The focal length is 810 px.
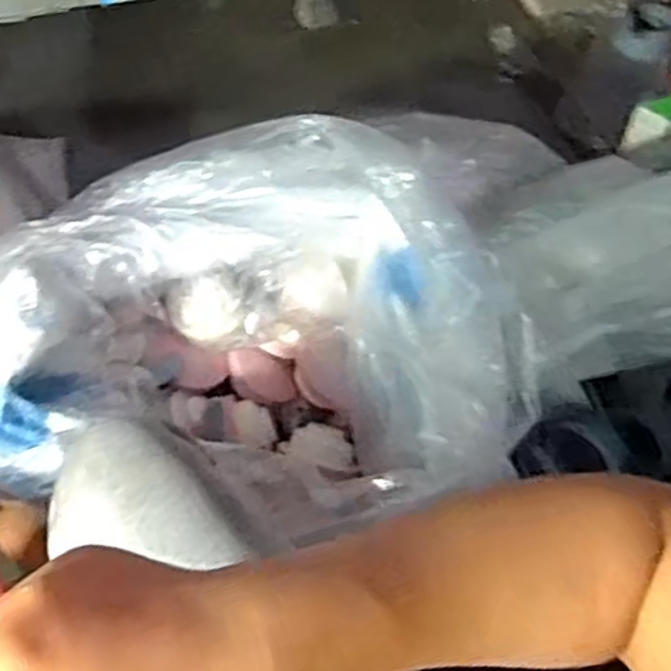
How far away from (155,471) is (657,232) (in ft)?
1.48

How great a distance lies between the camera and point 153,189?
0.79 m

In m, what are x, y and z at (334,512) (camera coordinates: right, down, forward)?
(-0.007, 0.134, 0.667)

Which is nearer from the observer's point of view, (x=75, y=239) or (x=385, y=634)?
(x=385, y=634)

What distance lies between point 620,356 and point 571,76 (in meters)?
0.96

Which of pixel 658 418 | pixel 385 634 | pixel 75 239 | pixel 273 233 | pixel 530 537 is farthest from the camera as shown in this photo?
pixel 658 418

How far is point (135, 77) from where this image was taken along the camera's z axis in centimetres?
148.5

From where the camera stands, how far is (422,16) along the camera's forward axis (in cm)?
157.5

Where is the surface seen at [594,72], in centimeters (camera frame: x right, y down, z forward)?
(43.4, -45.9, 142.7)

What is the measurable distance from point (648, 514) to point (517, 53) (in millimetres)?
1365

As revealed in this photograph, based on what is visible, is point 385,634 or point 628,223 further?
point 628,223

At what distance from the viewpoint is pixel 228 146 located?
803mm

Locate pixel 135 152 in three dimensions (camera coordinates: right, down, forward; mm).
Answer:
(-407, -372, 1559)

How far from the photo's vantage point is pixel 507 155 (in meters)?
0.99

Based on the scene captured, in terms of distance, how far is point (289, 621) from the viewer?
30.2cm

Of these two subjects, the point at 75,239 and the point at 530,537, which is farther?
the point at 75,239

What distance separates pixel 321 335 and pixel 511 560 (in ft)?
1.64

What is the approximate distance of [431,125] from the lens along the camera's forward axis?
3.267 ft

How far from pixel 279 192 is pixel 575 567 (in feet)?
1.78

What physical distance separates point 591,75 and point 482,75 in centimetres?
19.4

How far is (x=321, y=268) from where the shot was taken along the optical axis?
2.844ft

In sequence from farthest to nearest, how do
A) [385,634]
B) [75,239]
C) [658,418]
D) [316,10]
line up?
[658,418], [75,239], [316,10], [385,634]

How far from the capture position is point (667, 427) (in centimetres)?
96.8
